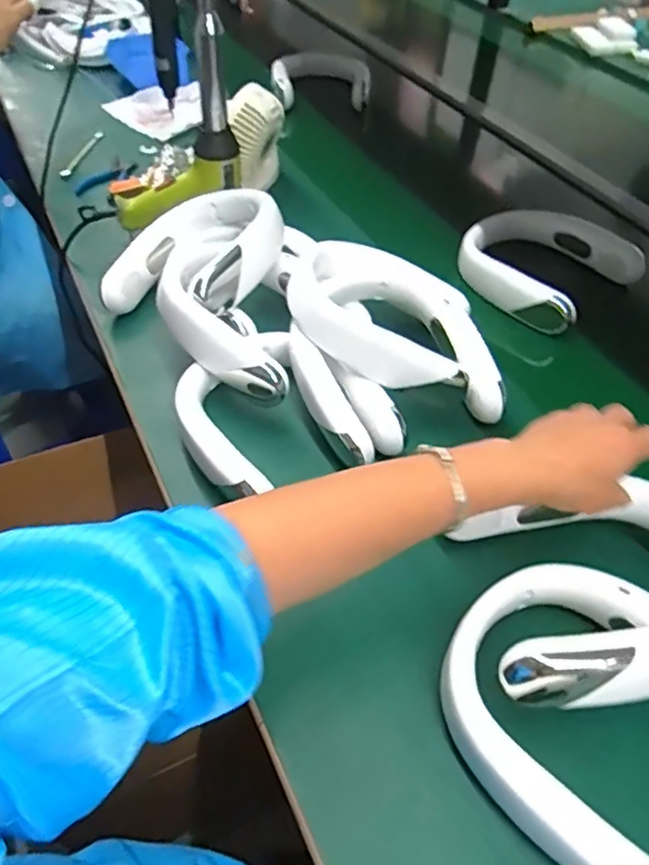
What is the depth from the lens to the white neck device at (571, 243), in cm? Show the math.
Opposite edges: (457, 269), (645, 269)
True size parallel to the image plane: about 25.1 cm
Apparent size = 645 - 457 = 188 px
Focal length: about 610 px
Depth = focal length * true size / apparent size = 610 * 25.1 / 188 = 81.4 cm
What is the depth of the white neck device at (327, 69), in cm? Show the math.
Opposite edges: (270, 79), (371, 81)
True size parallel to the image plane: about 20.1 cm
Apparent size = sqrt((371 - 270)^2 + (81 - 79)^2) = 101 px
Depth = focal length * true size / apparent size = 610 * 20.1 / 101 = 121.4 cm
